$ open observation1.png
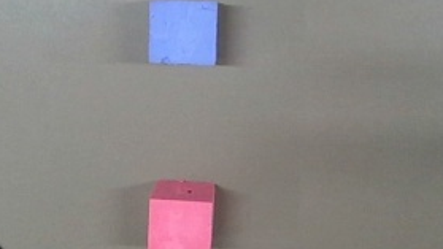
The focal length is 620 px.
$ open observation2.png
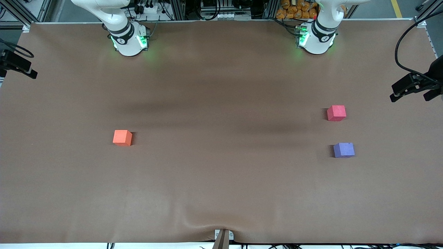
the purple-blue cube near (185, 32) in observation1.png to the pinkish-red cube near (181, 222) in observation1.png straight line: 0.18 m
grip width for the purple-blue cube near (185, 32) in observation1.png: 0.06 m
